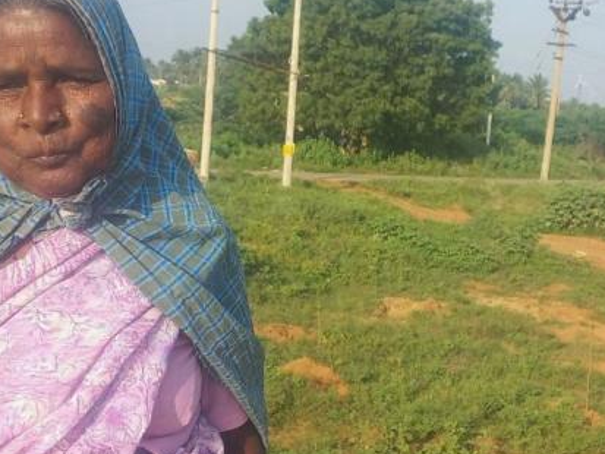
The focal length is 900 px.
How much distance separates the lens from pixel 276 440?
5.77 meters

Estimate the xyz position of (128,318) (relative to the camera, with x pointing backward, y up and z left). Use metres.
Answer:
(-1.22, -0.12, 0.23)

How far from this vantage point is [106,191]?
127 cm

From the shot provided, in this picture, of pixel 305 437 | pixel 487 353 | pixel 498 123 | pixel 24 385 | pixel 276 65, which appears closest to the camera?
pixel 24 385

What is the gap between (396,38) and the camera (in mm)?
24071

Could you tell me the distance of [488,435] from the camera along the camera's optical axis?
586 cm

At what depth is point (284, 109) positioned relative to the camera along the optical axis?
24.6 meters

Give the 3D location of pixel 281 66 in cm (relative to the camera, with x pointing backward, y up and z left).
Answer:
(-2487, 444, 55)

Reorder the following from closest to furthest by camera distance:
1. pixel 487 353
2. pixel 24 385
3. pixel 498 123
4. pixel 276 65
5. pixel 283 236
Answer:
pixel 24 385 → pixel 487 353 → pixel 283 236 → pixel 276 65 → pixel 498 123

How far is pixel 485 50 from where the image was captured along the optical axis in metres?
25.2

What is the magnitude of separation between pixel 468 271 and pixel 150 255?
10362 millimetres

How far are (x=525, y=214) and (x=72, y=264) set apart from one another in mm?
16501

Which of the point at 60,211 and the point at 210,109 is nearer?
the point at 60,211

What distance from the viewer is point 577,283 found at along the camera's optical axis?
1092cm

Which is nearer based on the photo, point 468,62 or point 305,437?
point 305,437

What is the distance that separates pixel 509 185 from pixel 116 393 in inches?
847

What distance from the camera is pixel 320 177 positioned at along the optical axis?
21911 millimetres

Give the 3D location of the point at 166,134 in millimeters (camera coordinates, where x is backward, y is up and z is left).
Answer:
(-1376, 142, 206)

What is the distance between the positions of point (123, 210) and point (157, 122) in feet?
0.53

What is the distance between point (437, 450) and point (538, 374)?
6.98 ft

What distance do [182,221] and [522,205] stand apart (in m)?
18.0

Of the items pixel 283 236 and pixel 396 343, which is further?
pixel 283 236

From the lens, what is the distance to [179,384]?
50.0 inches
